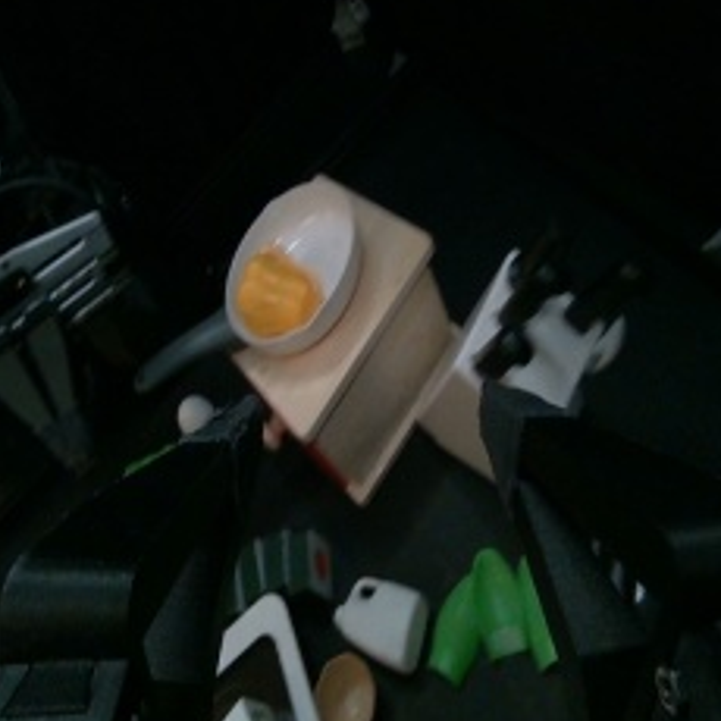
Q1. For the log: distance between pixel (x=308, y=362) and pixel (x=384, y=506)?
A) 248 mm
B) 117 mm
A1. B)

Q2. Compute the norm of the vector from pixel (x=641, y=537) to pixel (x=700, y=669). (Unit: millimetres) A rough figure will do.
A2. 15 mm

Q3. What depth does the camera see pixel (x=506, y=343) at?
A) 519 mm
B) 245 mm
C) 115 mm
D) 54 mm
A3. B)

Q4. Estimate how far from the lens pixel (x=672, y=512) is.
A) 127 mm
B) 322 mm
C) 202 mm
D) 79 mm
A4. D)

